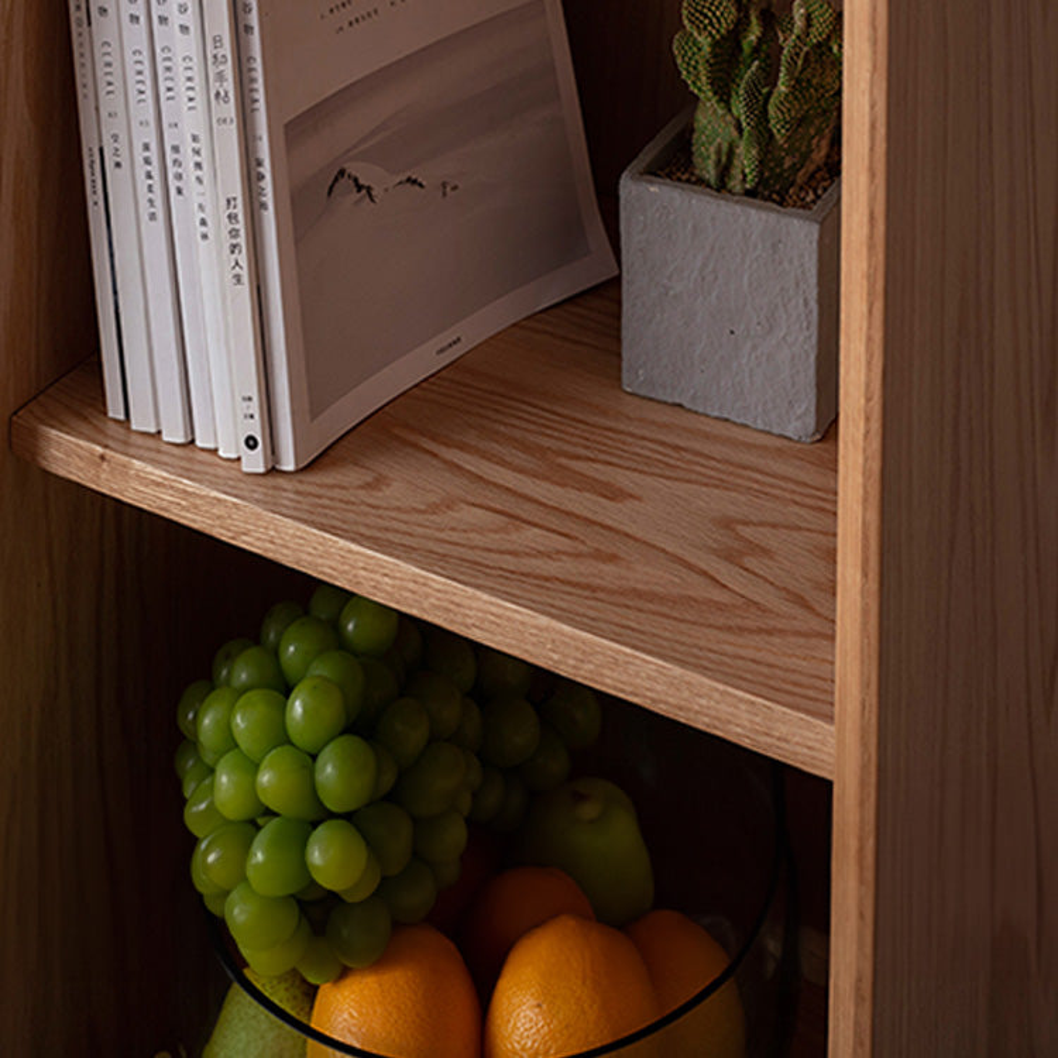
<question>How wide does the green grape at (346, 773) measure? (Unit: millimetres) Answer in JSON.</question>
<answer>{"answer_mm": 24}</answer>
<question>In the real world, how wide is the bunch of green grape at (357, 775)? (Unit: millimetres) Answer in JSON.</question>
<answer>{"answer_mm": 159}</answer>
<question>Give me the width of the square concrete pot at (728, 298), please. (Unit: millimetres) Answer in JSON.</question>
<answer>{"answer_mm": 96}</answer>
